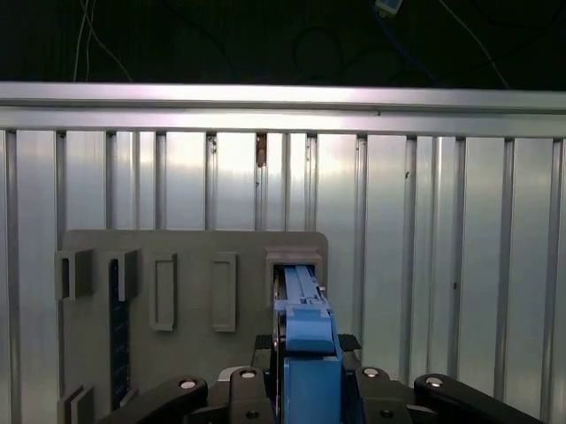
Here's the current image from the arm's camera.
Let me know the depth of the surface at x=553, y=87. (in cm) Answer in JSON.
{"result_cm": 110.7}
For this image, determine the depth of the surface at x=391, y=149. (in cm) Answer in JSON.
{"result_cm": 28.0}
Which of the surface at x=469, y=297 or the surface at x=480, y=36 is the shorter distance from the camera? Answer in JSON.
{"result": "surface at x=469, y=297"}
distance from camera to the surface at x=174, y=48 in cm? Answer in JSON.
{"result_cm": 109.5}
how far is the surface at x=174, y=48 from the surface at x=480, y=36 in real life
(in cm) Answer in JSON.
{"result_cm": 96.0}
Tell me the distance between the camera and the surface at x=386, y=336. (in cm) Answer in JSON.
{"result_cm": 28.5}
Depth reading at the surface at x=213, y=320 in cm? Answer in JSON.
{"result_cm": 26.8}
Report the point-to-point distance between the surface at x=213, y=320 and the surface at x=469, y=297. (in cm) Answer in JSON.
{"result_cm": 20.7}
